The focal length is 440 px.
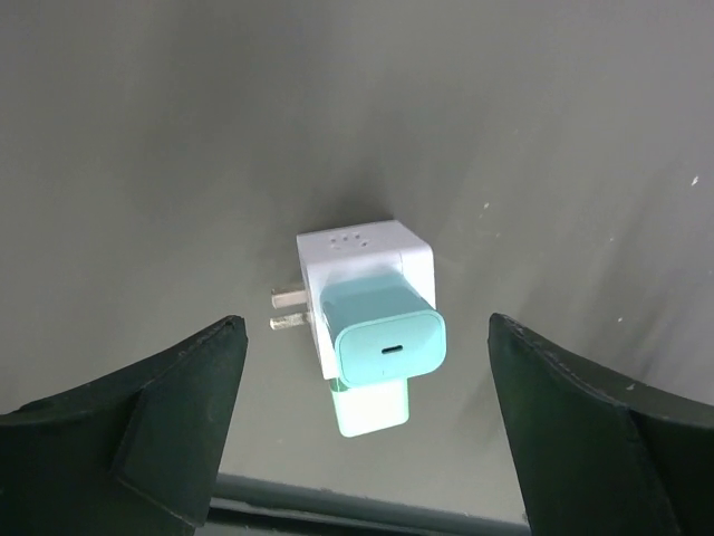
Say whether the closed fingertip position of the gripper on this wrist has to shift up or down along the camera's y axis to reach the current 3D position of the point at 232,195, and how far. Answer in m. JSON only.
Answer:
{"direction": "up", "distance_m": 0.057}

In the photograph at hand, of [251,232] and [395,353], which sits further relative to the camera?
[251,232]

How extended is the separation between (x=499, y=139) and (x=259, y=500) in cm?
28.8

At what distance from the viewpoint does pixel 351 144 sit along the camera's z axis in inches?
9.23

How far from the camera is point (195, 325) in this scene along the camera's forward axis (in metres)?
0.247

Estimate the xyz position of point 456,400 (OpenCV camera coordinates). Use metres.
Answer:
(0.067, 0.093, 0.309)

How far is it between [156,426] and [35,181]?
18.0 cm

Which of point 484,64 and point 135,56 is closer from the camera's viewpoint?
point 135,56

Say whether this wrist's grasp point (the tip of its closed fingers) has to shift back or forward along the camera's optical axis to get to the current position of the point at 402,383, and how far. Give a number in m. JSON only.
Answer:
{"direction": "forward", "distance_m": 0.083}

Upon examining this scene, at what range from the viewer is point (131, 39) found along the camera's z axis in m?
0.196

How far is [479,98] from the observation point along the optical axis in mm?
242

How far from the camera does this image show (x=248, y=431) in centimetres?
27.8

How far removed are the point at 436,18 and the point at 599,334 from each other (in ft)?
0.802

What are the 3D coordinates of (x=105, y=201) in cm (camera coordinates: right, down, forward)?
(-12.8, -3.4, 21.6)

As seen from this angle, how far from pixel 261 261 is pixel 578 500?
0.194m

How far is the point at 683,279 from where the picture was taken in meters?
0.322

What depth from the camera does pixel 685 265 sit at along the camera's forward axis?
1.042 ft

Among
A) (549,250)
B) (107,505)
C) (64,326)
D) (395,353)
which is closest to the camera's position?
(107,505)

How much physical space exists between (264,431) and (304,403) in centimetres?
3.1

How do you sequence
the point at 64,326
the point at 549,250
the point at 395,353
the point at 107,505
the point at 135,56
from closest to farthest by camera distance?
the point at 107,505 → the point at 395,353 → the point at 135,56 → the point at 64,326 → the point at 549,250

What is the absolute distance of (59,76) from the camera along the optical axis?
0.195 m

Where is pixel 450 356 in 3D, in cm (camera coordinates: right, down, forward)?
(5.9, 6.0, 29.5)

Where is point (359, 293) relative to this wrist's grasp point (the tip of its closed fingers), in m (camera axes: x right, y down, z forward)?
(-0.002, -0.009, 0.030)

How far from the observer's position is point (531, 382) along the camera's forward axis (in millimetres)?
108

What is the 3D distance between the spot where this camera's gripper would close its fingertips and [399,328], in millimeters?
17

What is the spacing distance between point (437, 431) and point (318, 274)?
7.31 inches

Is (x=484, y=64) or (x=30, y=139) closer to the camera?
(x=30, y=139)
